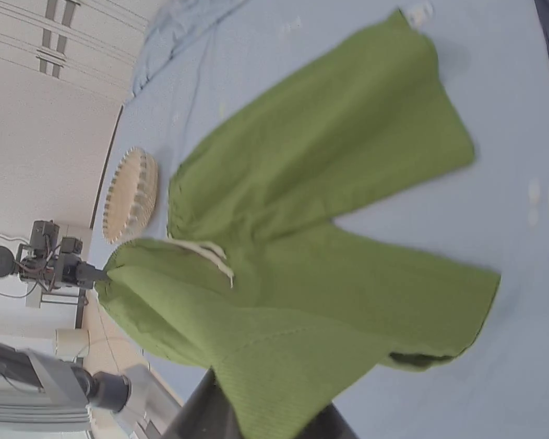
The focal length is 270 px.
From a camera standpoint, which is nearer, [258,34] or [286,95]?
[286,95]

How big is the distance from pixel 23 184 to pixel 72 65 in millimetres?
1631

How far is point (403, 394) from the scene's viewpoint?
207 mm

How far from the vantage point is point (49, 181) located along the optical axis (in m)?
2.46

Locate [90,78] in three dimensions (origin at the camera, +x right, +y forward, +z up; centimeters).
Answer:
(-155.1, 181.7, 119.0)

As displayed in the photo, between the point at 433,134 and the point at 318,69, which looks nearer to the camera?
the point at 433,134

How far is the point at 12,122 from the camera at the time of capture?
1954mm

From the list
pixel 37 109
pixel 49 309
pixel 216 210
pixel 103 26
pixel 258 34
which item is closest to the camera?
pixel 216 210

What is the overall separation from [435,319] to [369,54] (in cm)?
26.5

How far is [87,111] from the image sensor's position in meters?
2.41

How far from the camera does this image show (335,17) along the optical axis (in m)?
0.34

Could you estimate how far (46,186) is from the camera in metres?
2.46

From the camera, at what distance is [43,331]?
8.615 feet

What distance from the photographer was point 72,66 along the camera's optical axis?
5.309 ft

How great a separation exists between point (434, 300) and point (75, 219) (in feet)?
12.05

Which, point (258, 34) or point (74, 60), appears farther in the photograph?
point (74, 60)

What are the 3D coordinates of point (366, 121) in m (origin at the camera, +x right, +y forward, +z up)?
(0.093, 0.256, 0.096)

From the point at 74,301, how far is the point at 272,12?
12.819 feet

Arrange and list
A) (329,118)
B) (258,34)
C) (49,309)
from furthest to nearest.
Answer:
1. (49,309)
2. (258,34)
3. (329,118)

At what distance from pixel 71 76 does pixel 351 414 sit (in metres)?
2.75

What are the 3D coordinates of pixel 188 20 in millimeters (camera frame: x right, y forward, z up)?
(-266, 713, 638)

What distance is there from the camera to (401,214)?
0.805 feet

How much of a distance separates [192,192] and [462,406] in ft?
1.46
